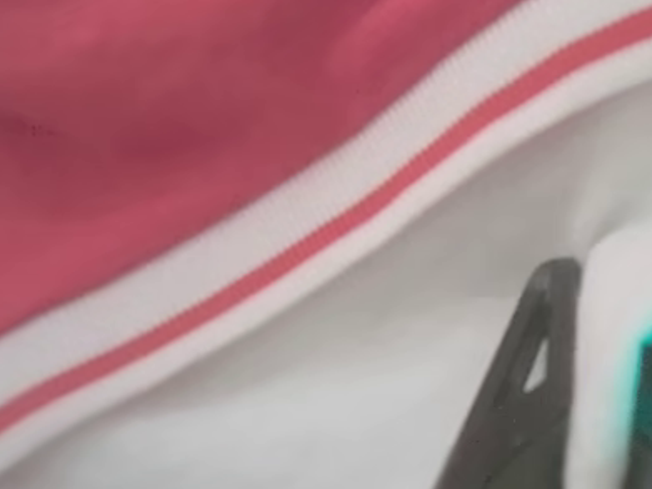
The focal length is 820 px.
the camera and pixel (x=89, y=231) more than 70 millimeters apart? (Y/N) Y.
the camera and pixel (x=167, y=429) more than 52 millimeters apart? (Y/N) Y.
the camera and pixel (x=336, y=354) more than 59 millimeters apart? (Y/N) Y.
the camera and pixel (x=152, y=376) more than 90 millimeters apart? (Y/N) Y.
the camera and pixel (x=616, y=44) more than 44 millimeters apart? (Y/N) Y.
